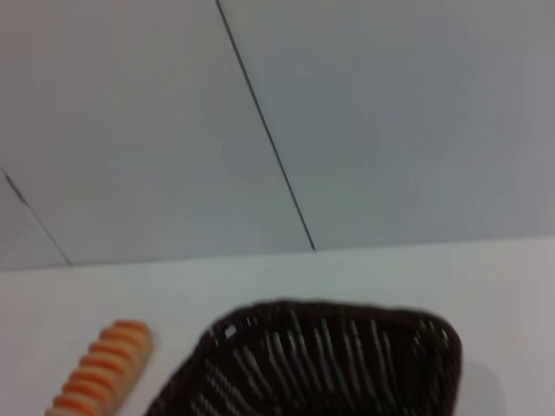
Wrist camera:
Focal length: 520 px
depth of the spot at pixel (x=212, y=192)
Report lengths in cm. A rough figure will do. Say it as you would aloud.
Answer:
sixty-two centimetres
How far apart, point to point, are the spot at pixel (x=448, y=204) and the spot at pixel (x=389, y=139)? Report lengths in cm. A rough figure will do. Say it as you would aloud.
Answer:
nine centimetres
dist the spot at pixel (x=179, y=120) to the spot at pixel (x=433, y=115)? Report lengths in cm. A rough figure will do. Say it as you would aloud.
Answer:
twenty-six centimetres
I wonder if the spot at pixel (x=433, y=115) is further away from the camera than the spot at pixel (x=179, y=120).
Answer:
no
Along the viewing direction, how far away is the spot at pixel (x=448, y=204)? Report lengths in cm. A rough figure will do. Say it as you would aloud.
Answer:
fifty-two centimetres
